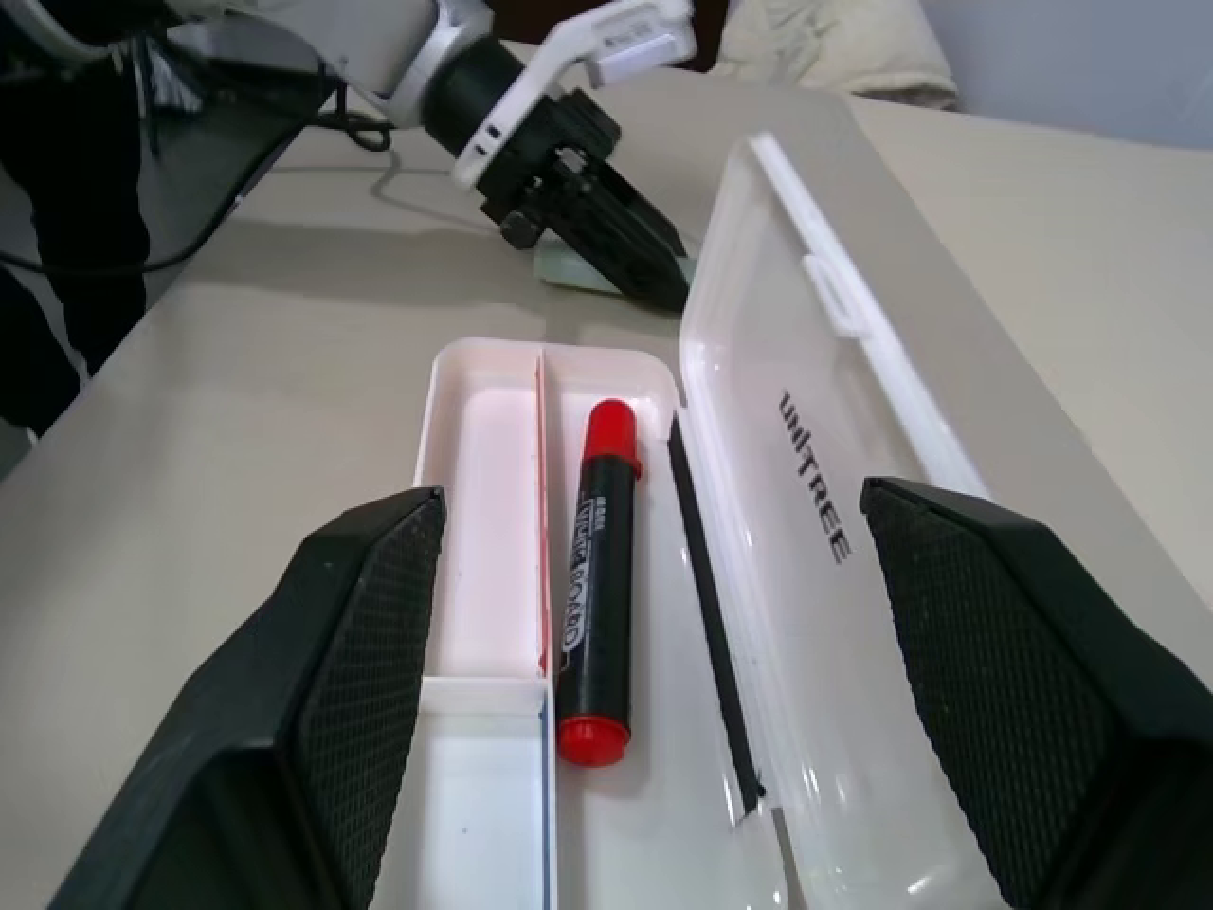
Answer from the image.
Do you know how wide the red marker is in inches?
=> 0.6in.
